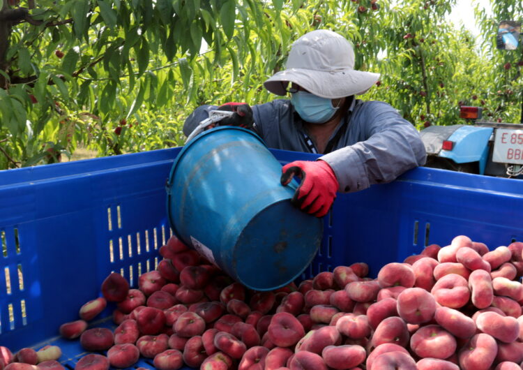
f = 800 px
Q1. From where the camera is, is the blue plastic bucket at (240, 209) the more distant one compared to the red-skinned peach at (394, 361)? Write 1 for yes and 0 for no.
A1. 1

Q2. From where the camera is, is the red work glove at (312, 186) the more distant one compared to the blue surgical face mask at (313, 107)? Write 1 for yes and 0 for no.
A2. 0

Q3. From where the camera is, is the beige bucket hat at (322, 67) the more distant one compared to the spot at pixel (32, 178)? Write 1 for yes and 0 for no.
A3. 1

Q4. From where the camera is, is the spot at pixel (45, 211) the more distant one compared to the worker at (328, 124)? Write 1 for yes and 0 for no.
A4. 0

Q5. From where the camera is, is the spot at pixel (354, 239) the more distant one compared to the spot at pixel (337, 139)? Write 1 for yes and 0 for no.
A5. 0

